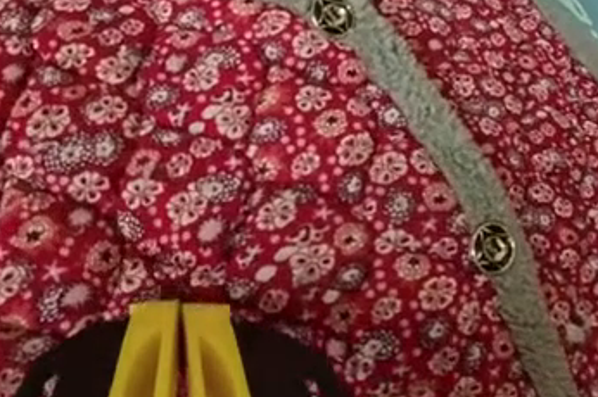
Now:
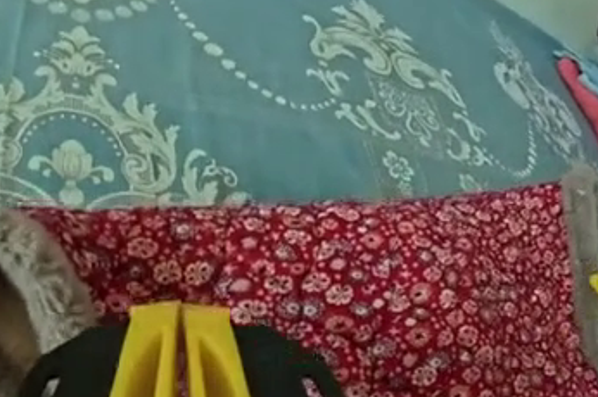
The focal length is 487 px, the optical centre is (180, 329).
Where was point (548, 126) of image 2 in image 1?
out of view
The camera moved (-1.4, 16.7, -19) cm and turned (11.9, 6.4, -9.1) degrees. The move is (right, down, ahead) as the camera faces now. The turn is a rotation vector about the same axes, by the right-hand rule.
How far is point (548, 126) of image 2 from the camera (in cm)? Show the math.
In image 1: out of view, so can't triangulate
Estimated depth ≈ 69.0 cm
